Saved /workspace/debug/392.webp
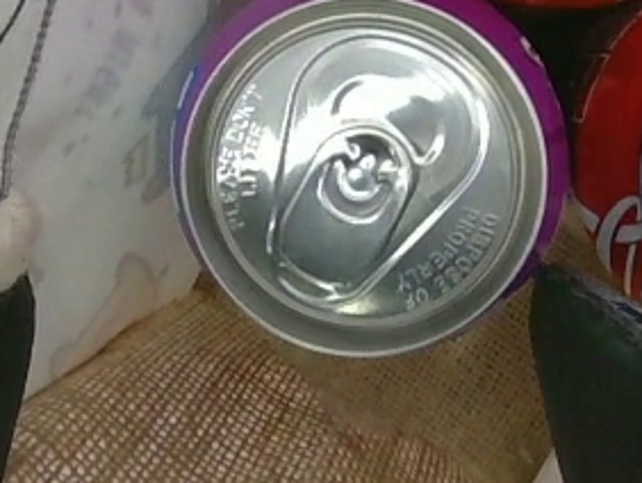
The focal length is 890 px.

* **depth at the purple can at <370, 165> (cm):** 13
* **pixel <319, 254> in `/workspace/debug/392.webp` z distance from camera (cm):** 13
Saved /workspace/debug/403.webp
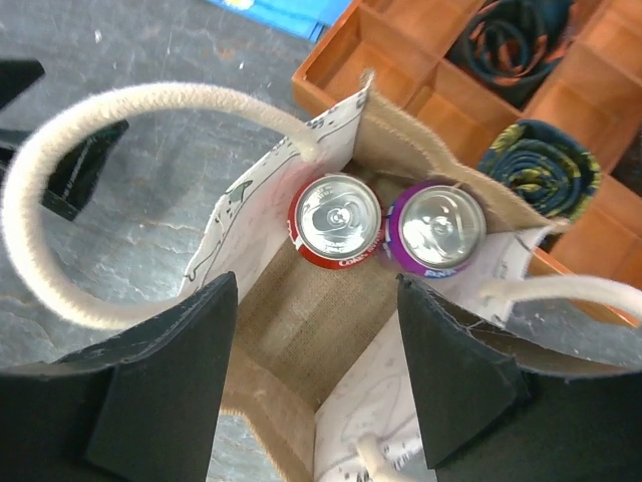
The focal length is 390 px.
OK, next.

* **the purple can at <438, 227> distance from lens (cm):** 24
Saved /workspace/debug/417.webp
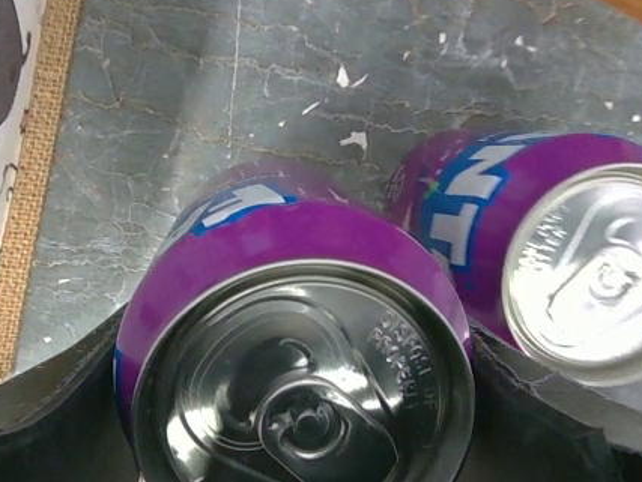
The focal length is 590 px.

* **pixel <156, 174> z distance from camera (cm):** 23
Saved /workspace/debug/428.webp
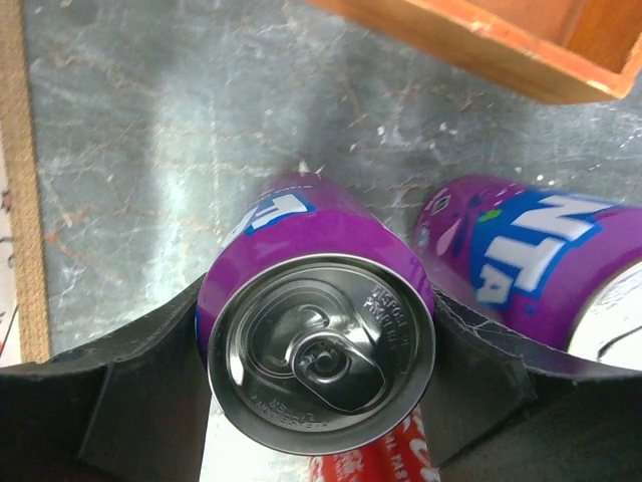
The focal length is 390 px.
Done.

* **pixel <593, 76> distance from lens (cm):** 14
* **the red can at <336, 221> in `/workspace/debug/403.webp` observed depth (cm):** 25
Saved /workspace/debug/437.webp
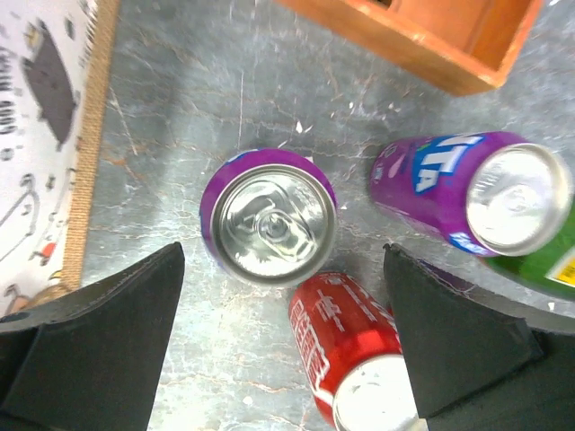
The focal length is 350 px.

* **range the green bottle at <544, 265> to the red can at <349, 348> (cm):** 13
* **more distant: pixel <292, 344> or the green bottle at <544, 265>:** pixel <292, 344>
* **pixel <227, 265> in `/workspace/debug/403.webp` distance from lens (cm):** 26
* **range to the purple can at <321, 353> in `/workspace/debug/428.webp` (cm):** 10
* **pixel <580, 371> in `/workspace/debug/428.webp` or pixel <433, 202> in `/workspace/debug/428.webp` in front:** pixel <580, 371> in `/workspace/debug/428.webp`
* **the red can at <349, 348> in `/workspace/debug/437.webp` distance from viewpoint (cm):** 18
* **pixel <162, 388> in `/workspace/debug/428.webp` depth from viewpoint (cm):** 9
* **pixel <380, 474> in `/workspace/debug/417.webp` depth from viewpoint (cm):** 10
